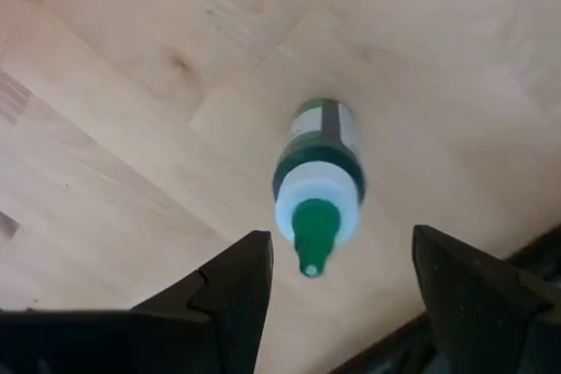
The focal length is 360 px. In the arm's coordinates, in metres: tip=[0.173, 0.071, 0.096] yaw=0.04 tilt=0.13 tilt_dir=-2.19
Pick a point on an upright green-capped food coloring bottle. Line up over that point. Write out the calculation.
Upright green-capped food coloring bottle: pixel (318, 178)
Spot straight below the gripper: (342, 203)
Error right in the picture: about -0.009 m
Error up in the picture: about 0.007 m
Picture right, in the arm's axes = (cos(yaw), sin(yaw)) = (cos(0.04), sin(0.04)) = (0.999, 0.040)
Picture up, in the arm's axes = (-sin(yaw), cos(yaw)) = (-0.040, 0.999)
Move = error right * picture right + error up * picture up = -0.009 * (0.999, 0.040) + 0.007 * (-0.040, 0.999) = (-0.009, 0.007) m
New position = tip + move = (0.173, 0.071) + (-0.009, 0.007) = (0.164, 0.078) m
Distance to move = sqrt((-0.009)^2 + 0.007^2) = 0.011 m
Lined up already (within 0.02 m)? 0.011 < 0.02, so yes
